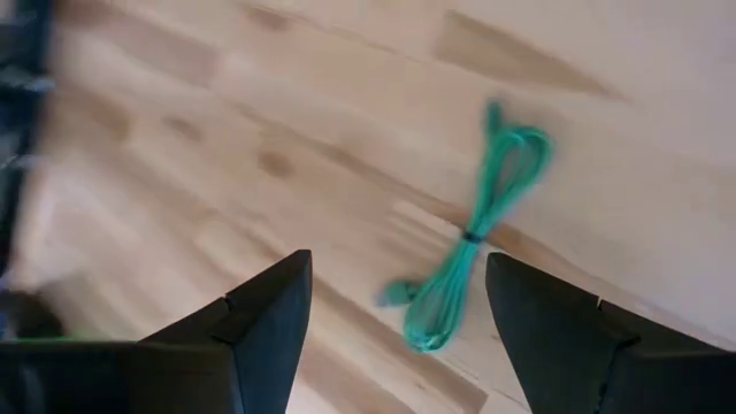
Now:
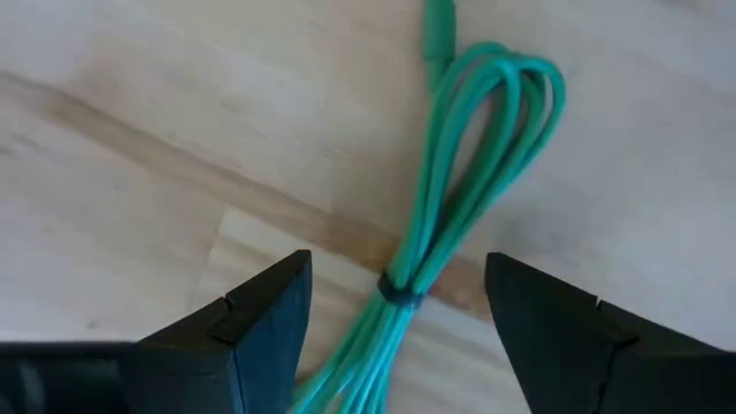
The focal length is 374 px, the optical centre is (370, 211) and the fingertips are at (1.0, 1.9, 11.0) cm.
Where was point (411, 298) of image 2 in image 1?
[475, 238]
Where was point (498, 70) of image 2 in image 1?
[510, 137]
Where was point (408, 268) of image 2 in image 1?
[473, 225]
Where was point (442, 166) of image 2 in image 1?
[486, 183]
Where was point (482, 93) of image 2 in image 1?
[504, 149]
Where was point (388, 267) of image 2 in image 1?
[466, 225]
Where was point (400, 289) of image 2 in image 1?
[470, 234]
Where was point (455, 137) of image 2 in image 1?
[498, 166]
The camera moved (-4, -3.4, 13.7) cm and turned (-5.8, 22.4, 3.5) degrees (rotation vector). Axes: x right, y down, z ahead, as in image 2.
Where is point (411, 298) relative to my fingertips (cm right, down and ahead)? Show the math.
Same point in image 1: (475, 238)
Lens distortion: small
Corrected for the turn = (475, 238) rotated by (5.8, -22.4, -3.5) degrees = (326, 198)
Parallax in y = 198 - 298 = -100 px
Pixels from centre = 198 - 211 = -13 px
Depth = (focal length · move down - pixels from centre · move ahead) / parallax = (374 · (-3.4) - (-13) · 13.7) / (-100) = (-1271.6 - (-178.1)) / (-100) = -1093.5 / (-100) = 10.9 cm
Right of the camera = (x - centre x) · depth / focal length = (411 - 370) · 10.9 / 374 = 1.2 cm
Down from the camera = (y - centre y) · depth / focal length = (298 - 211) · 10.9 / 374 = 2.5 cm
Offset = (right, down, depth) - fingertips = (1.2, 2.5, 10.9) - (1.0, 1.9, 11.0) = (0.2, 0.6, -0.1) cm
Between the fingers? yes
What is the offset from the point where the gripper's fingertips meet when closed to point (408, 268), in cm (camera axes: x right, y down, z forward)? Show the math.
Same point in image 1: (473, 225)
Lens distortion: small
Corrected for the turn = (473, 225) rotated by (5.8, -22.4, -3.5) degrees = (324, 185)
Parallax in x = 324 - 408 = -84 px
Pixels from centre = 324 - 370 = -46 px
Depth = (focal length · move right - pixels from centre · move ahead) / parallax = (374 · (-4) - (-46) · 13.7) / (-84) = (-1496 - (-630.2)) / (-84) = -865.8 / (-84) = 10.3 cm
Right of the camera = (x - centre x) · depth / focal length = (408 - 370) · 10.3 / 374 = 1.0 cm
Down from the camera = (y - centre y) · depth / focal length = (268 - 211) · 10.3 / 374 = 1.6 cm
Offset = (right, down, depth) - fingertips = (1.0, 1.6, 10.3) - (1.0, 1.9, 11.0) = (0.0, -0.3, -0.7) cm
Between the fingers? yes
